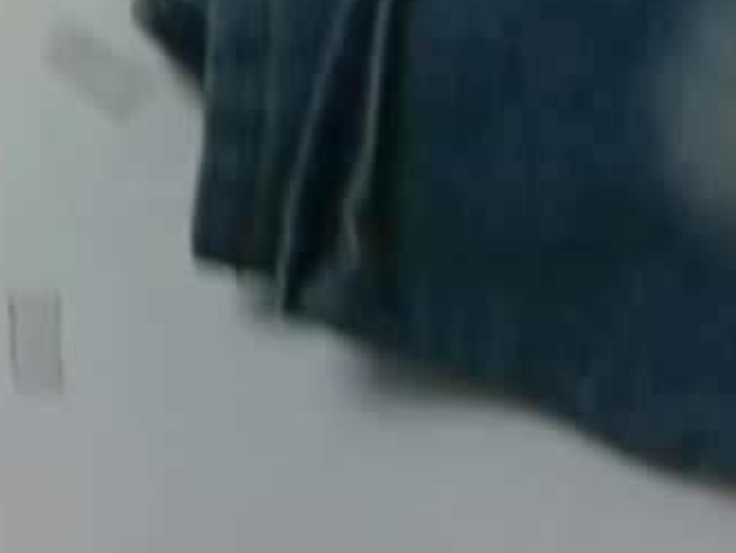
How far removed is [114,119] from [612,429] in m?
0.169

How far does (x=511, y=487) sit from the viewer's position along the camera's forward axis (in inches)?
16.14

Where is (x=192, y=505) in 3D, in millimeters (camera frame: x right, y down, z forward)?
(-51, 67, 396)

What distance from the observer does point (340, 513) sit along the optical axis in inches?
15.81

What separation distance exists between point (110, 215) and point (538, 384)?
0.133 m

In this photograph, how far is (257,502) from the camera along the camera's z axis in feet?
1.307

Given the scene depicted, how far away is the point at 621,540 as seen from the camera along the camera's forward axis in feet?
1.369

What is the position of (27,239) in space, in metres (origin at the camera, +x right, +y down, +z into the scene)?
(-0.098, -0.010, 0.383)

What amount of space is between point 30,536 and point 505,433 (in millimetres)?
142

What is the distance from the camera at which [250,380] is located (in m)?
0.396

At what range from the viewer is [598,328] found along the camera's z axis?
1.284ft

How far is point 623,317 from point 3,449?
18.2cm

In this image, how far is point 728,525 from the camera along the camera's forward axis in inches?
16.62

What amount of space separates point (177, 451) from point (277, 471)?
0.099 ft

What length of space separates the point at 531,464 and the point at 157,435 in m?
0.112

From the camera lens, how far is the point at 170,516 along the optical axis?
39.6 cm

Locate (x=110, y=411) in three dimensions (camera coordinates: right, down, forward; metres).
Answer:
(-0.075, 0.039, 0.391)

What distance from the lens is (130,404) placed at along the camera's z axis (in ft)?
1.284
